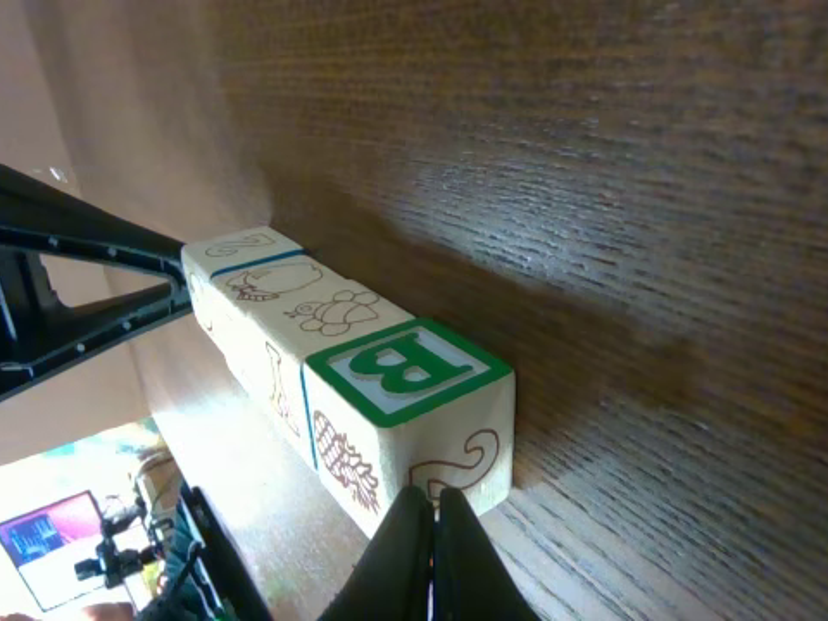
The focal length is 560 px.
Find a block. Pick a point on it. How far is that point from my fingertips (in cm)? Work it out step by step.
Where the fingertips would meet: pixel (426, 514), depth ≈ 9.5 cm
Block: pixel (407, 388), depth ≈ 9.9 cm
Forward = object depth - fingertip depth = 9.9 - 9.5 = 0.4 cm
Right of the fingertips ≈ -0.3 cm
Down from the fingertips ≈ -2.1 cm
Straight-line distance = sqrt(forward^2 + right^2 + down^2) = sqrt(0.4^2 + (-0.3)^2 + (-2.1)^2) = 2.2 cm
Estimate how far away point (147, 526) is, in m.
2.088
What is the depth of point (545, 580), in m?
0.114
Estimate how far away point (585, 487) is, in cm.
9.7
